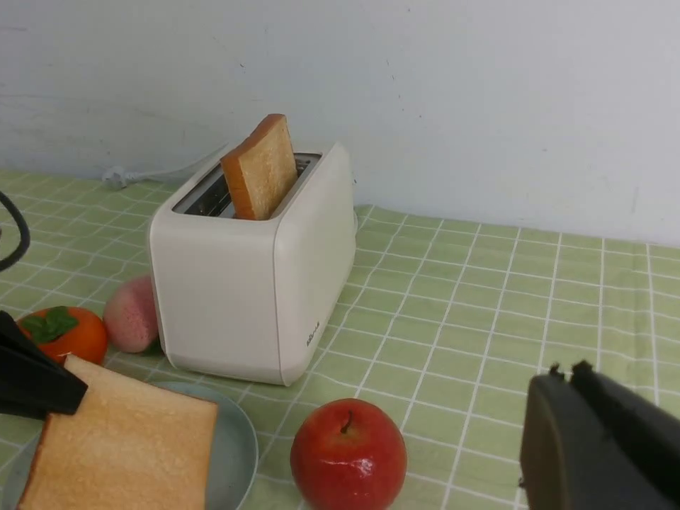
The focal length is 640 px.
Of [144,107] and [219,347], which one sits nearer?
[219,347]

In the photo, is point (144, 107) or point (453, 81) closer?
point (453, 81)

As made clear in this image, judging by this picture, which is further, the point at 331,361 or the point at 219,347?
the point at 331,361

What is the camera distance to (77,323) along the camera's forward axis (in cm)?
57.2

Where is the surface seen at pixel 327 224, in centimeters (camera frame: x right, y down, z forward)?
(-1.1, -2.8, 58.0)

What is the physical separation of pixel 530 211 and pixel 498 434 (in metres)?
0.364

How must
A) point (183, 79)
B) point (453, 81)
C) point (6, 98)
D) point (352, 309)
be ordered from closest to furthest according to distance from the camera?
1. point (352, 309)
2. point (453, 81)
3. point (183, 79)
4. point (6, 98)

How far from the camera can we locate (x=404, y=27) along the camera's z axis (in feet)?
2.447

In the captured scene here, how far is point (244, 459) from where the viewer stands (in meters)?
0.486

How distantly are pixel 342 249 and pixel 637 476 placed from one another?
1.861 feet

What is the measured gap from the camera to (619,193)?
756mm

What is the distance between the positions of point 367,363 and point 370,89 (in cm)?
36.5

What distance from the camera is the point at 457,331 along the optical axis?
640 mm

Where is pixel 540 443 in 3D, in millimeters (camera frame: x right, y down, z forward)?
(29, 27, 94)

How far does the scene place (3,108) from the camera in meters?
1.038

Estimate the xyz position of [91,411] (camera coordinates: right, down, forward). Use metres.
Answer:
(-0.158, 0.100, 0.403)

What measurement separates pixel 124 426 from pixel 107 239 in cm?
47.5

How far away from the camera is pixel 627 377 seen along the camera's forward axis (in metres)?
0.571

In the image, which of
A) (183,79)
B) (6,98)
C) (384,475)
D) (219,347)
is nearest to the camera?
(384,475)

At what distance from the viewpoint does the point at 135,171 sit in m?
0.998

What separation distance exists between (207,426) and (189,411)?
0.016 m

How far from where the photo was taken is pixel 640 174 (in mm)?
737

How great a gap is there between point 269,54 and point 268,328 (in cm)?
44.3
